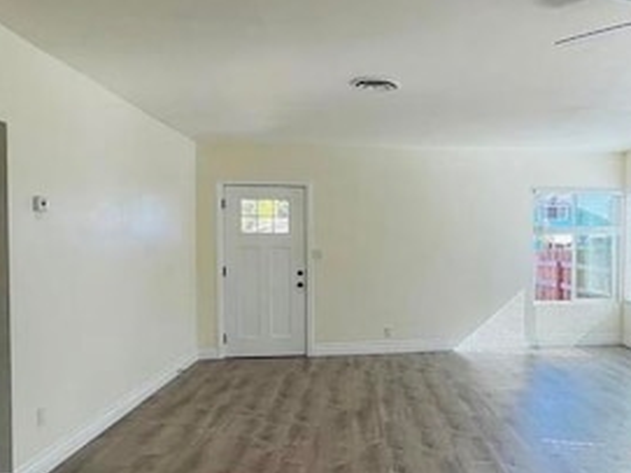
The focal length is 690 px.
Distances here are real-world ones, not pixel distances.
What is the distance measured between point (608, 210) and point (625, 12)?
5241mm

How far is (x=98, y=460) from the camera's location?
4406 mm

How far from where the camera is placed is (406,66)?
167 inches

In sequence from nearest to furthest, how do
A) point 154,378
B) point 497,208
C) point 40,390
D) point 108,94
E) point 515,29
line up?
point 515,29 → point 40,390 → point 108,94 → point 154,378 → point 497,208

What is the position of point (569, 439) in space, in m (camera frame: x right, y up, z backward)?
(1.62, -1.30, -4.13)

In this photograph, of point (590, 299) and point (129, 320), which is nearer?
point (129, 320)

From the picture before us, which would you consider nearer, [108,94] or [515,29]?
[515,29]

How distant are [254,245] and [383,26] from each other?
4.62 metres

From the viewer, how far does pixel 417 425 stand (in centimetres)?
471

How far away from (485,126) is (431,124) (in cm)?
50

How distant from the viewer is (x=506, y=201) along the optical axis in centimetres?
770

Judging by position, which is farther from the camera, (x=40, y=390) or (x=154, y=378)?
(x=154, y=378)

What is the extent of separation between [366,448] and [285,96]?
2.59m

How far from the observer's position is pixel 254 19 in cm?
353

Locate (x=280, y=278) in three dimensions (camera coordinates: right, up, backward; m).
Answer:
(-0.31, -0.47, -7.84)

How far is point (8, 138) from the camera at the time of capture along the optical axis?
3.96 meters

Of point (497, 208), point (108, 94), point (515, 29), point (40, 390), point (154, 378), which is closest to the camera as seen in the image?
point (515, 29)

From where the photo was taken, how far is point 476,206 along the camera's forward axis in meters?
7.71

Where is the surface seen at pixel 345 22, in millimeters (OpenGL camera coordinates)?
(178, 1032, -3472)

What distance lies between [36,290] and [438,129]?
371 centimetres

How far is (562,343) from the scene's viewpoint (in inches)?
303

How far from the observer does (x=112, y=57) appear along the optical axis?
14.3ft

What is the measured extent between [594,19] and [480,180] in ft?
15.0
